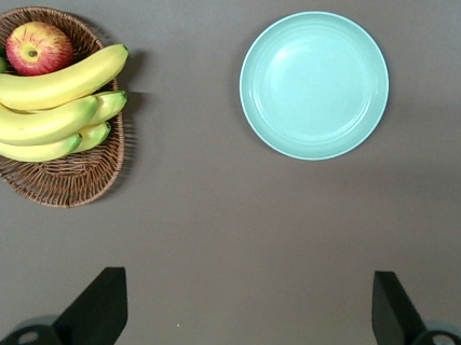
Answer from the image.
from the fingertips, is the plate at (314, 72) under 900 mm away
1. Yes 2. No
1. Yes
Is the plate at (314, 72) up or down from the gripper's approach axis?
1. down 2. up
2. up
